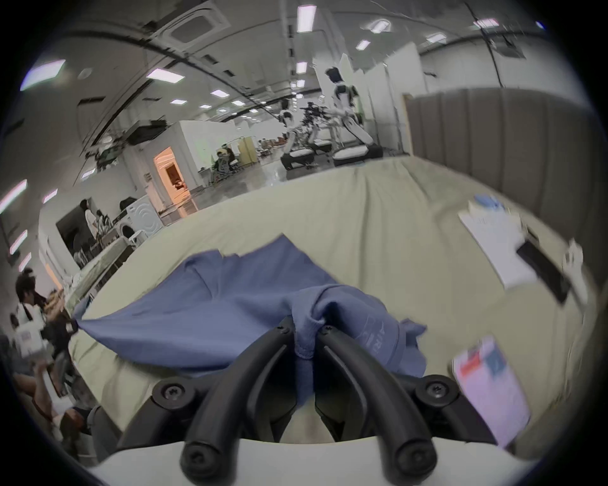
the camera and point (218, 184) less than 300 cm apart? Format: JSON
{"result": false}
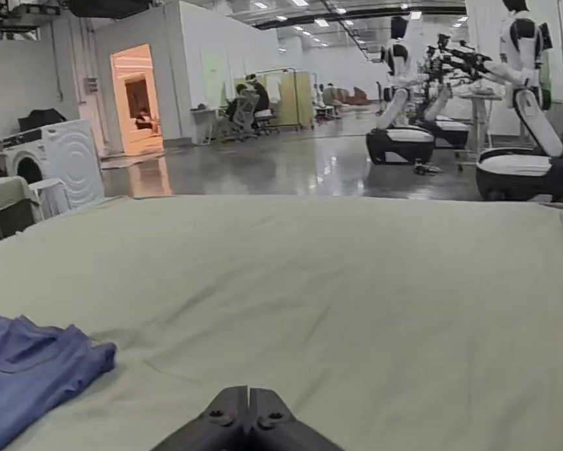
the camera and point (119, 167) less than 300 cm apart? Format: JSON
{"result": false}
